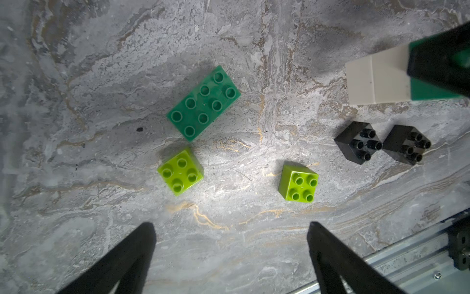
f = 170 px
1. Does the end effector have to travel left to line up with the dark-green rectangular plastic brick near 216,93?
yep
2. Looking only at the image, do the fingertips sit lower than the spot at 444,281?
nope
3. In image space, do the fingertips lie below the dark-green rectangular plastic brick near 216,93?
yep
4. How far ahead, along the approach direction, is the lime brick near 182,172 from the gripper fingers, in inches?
2.4 inches
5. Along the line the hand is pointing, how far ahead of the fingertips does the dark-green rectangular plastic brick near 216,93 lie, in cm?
8.3 centimeters
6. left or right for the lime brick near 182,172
left
